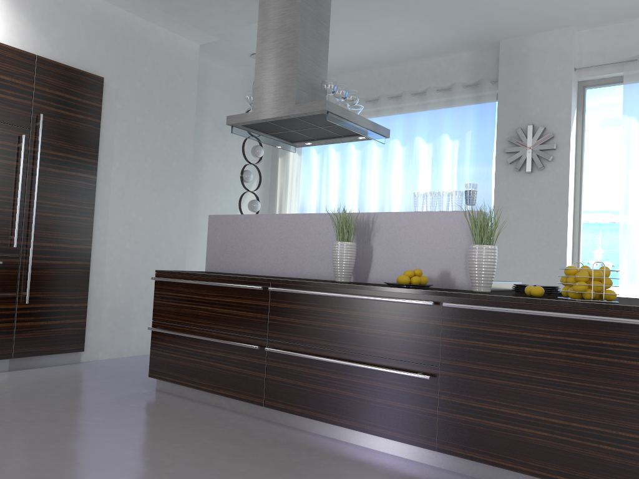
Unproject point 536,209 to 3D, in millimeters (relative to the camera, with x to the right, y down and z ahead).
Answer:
(2231, -311, 5678)

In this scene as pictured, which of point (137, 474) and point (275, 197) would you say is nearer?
point (137, 474)

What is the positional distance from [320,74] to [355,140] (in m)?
0.71

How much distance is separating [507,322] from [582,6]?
406 cm

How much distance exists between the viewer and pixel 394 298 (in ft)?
9.11

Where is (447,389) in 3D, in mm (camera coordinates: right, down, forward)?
(606, 713, 2627)

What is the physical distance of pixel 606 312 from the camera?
2252mm

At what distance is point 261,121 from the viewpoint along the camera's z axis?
4.25m

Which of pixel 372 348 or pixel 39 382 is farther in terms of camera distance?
pixel 39 382

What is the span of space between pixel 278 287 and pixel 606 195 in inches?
155

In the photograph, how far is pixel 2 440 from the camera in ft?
8.97

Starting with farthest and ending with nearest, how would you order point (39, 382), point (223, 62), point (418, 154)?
point (223, 62), point (418, 154), point (39, 382)

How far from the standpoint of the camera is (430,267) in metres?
3.23

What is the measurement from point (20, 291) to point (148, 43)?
2.58 metres

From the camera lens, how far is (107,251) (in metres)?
4.99

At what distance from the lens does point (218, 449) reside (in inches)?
109

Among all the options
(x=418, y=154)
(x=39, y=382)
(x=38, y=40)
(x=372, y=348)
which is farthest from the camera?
(x=418, y=154)

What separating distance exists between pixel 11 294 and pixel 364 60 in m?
4.69

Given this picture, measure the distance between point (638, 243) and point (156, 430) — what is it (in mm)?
4539

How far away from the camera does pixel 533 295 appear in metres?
2.58

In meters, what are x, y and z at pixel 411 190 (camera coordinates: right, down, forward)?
(1.10, -0.59, 6.63)

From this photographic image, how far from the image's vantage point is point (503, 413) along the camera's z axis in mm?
2466

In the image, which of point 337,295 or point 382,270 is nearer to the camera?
point 337,295
